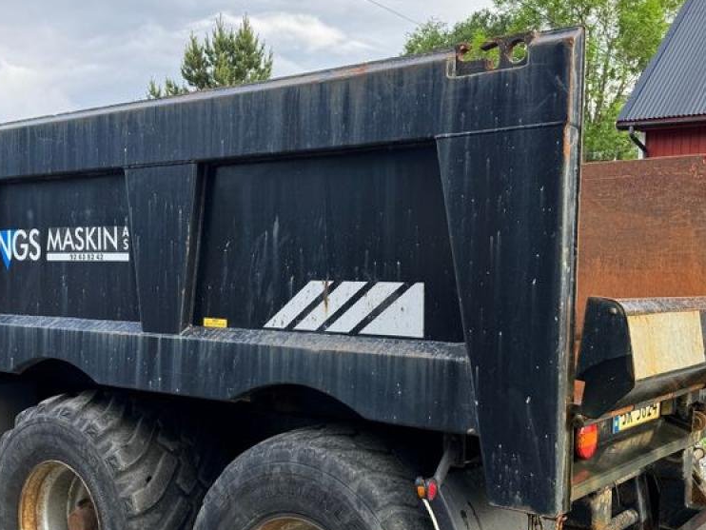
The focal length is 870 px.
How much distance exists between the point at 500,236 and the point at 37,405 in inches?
93.4

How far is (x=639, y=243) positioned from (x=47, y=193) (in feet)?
8.72

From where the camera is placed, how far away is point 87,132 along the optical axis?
3397 millimetres

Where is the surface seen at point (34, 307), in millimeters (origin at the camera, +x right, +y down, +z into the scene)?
(-1360, 186, 3740)

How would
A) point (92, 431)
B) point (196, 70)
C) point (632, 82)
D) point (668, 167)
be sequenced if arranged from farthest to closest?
point (196, 70) > point (632, 82) > point (668, 167) > point (92, 431)

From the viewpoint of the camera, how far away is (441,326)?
8.04ft

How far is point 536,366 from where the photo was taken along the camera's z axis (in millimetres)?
2194

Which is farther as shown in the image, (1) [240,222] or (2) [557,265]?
(1) [240,222]

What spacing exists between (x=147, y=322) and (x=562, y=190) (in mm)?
1684

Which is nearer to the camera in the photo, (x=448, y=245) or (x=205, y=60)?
(x=448, y=245)

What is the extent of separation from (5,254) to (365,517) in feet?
7.43

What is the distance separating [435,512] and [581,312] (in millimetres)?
1566

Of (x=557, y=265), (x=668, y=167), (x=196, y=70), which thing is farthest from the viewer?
(x=196, y=70)

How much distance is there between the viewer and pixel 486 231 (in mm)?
2298

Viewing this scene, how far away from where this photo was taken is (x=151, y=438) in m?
3.36

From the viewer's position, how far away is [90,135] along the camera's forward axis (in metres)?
3.38

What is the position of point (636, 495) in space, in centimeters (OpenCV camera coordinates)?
(108, 88, 325)

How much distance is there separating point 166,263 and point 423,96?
1180 millimetres

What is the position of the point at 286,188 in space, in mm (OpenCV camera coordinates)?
(-213, -244, 2845)

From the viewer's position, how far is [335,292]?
2.71 metres

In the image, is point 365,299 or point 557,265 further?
point 365,299

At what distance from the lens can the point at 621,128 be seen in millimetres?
11662

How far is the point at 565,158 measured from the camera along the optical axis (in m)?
2.16
